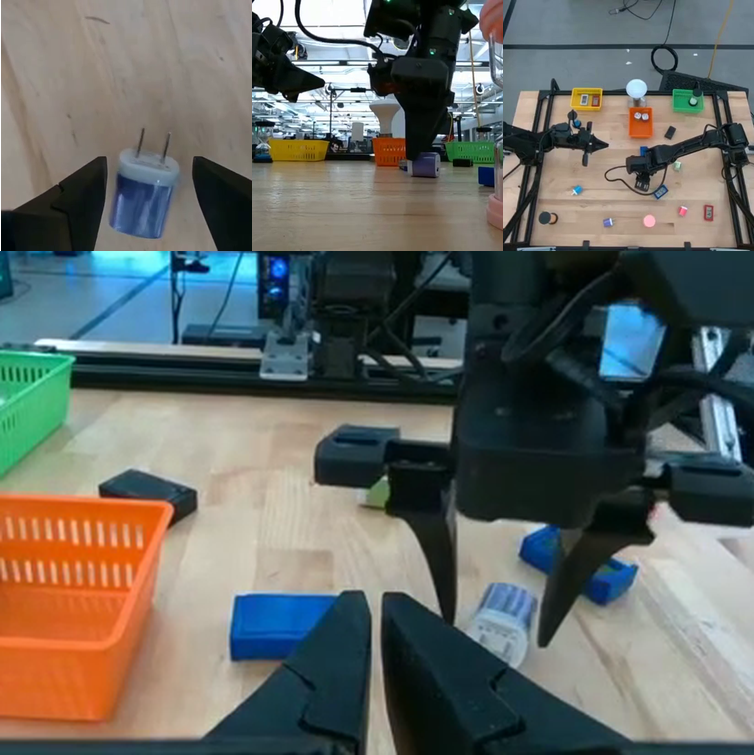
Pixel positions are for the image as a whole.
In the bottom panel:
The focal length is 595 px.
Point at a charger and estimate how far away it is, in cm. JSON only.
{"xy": [500, 618], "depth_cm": 28.9}
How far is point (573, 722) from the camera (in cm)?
6.1
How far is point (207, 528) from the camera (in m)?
0.399
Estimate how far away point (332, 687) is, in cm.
6.9
